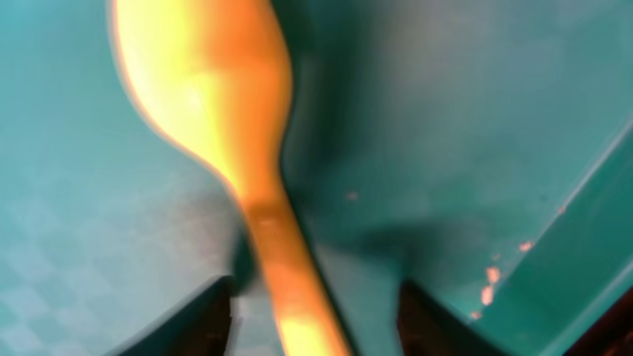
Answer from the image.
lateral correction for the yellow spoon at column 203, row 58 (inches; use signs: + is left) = 1
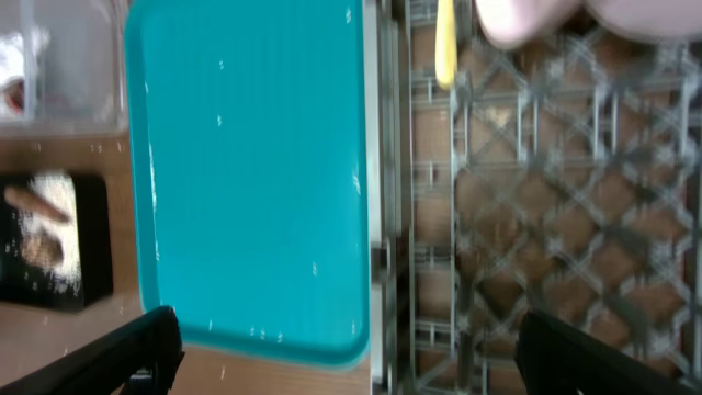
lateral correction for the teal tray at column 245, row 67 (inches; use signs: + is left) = 4
